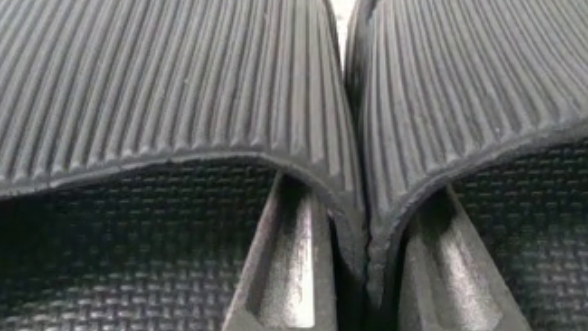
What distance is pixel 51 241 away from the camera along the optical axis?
0.106m

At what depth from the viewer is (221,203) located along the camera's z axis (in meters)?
0.111

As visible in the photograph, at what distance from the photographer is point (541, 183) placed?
0.111 m

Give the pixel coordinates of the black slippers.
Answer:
[190,53]

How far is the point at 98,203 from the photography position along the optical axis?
0.111 m

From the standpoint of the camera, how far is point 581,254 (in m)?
0.104
